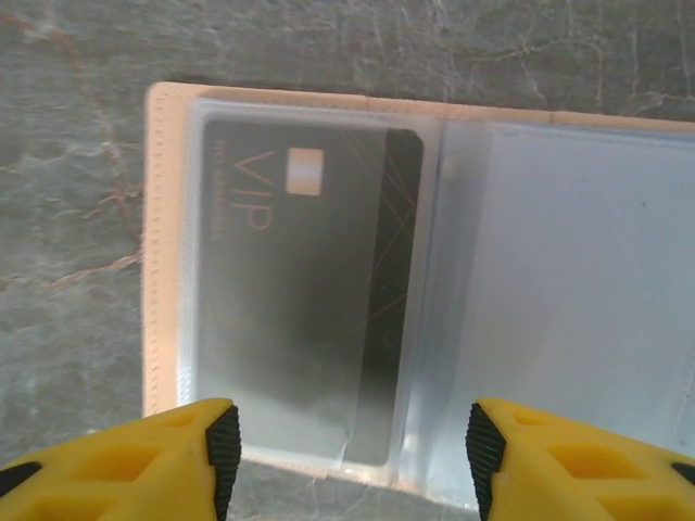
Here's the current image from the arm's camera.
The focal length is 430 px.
the depth at the dark credit card at (315, 315)? Roughly is fine. Tell me briefly.
11 centimeters from the camera.
What's the depth of the card holder at (161, 271) in this frame? Roughly is fine. Tell me briefly.
Roughly 12 centimeters.
i need the depth for the spot at (138, 232)
Roughly is fine. Answer in a sentence.
The spot at (138, 232) sits about 12 centimeters away.
Depth reading at the spot at (611, 390)? Roughly is fine. Tell me briefly.
Roughly 10 centimeters.
How far into the scene is the spot at (357, 393), counting from the camera? Roughly is fine. Tell me briefly.
11 centimeters or so.
